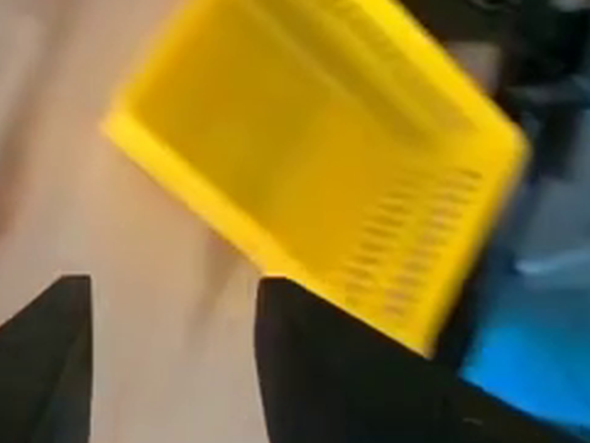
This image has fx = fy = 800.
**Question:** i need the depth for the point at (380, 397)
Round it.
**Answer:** About 8 cm from the camera.

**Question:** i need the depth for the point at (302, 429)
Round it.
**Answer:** About 9 cm from the camera.

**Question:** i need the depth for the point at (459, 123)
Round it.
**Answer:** About 36 cm from the camera.

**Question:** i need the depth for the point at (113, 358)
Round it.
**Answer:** About 32 cm from the camera.

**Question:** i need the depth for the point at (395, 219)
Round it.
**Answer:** About 38 cm from the camera.

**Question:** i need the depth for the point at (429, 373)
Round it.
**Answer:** About 8 cm from the camera.

